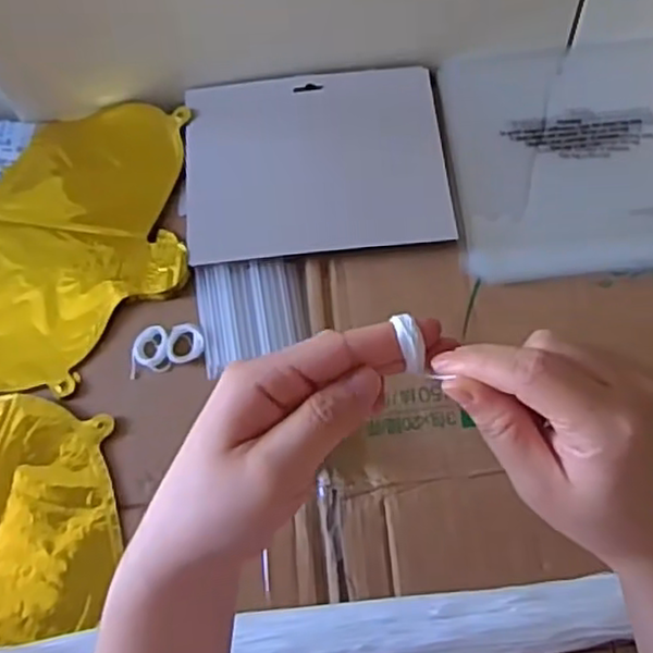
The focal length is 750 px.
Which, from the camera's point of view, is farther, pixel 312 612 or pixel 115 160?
pixel 115 160

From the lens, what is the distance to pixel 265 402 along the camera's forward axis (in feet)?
0.892

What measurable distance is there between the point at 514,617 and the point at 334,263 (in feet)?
0.902

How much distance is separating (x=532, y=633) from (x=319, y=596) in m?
0.131

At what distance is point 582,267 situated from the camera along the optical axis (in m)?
0.543

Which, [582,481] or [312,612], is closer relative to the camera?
[582,481]

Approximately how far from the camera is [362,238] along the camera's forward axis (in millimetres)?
561

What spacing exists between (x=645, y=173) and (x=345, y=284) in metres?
0.254

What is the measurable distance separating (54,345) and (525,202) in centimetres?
35.9

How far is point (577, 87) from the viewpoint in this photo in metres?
0.616

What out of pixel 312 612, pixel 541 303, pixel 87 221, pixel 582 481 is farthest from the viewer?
pixel 87 221

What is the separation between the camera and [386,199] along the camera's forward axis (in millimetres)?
572

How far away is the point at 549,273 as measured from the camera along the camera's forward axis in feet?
1.784

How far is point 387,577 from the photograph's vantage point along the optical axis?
0.465m

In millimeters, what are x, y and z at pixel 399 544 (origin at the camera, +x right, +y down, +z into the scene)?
(47, 139, 472)

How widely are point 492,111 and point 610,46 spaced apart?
0.136 meters

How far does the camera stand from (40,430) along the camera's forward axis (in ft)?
1.679

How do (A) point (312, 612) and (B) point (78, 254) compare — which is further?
(B) point (78, 254)

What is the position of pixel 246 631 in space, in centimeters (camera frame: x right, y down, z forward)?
(-4.6, 17.9, 44.0)

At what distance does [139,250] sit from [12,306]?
0.097 metres

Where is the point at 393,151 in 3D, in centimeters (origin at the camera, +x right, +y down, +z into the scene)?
(5.3, -13.7, 59.0)

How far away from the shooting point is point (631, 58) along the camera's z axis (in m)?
0.631

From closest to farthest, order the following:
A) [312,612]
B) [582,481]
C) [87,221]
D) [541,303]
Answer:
[582,481] < [312,612] < [541,303] < [87,221]
